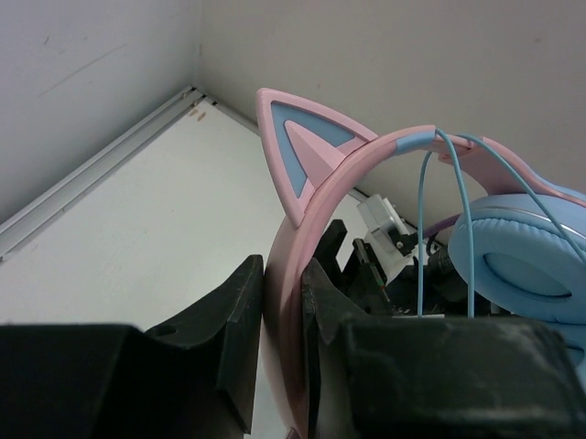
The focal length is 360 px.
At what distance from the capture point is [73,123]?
0.57 m

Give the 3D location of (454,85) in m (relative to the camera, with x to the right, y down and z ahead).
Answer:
(0.277, -0.231, 0.613)

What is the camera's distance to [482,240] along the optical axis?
202 millimetres

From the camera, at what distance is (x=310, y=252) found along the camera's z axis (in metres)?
0.13

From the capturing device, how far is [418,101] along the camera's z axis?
66.1 centimetres

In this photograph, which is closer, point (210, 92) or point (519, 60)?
point (519, 60)

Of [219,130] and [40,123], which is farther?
[219,130]

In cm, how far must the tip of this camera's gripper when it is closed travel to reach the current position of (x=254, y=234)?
50.8

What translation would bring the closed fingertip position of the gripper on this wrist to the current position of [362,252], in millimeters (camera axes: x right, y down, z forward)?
(73, 17, 208)

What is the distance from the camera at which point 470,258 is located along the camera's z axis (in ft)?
0.69

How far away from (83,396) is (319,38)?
2.359 ft

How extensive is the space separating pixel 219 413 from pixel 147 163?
65.8 cm

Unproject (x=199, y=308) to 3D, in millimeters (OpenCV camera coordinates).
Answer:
(-24, 23, 90)

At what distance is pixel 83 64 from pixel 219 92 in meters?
0.36

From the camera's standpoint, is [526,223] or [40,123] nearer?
[526,223]

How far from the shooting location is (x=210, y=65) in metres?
0.80

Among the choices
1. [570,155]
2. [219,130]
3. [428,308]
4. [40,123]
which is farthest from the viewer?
[219,130]

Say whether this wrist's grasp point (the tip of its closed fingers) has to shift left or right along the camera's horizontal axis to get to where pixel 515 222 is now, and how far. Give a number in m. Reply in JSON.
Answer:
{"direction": "right", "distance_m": 0.123}

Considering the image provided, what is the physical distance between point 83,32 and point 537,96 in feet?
2.27

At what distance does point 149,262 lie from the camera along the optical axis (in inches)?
22.16

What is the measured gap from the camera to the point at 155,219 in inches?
23.80

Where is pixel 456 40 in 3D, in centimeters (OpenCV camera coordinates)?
(25.7, -28.4, 56.3)

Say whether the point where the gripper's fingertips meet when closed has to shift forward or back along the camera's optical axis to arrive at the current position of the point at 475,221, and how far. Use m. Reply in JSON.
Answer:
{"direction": "forward", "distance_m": 0.056}

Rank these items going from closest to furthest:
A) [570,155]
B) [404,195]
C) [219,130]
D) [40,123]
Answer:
[40,123] < [570,155] < [219,130] < [404,195]

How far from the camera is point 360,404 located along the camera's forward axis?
1.17 inches

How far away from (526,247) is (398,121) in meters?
0.57

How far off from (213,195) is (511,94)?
538 mm
